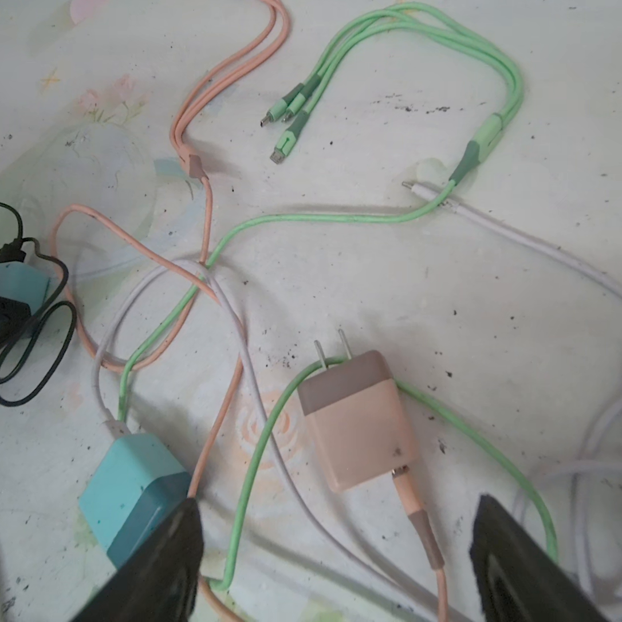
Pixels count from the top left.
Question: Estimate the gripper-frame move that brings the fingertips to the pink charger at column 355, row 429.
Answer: right: 1.0 centimeters, down: 3.1 centimeters, forward: 5.9 centimeters

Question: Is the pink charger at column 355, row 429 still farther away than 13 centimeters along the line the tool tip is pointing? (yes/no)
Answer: no

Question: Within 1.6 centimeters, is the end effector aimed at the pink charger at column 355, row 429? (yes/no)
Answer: no

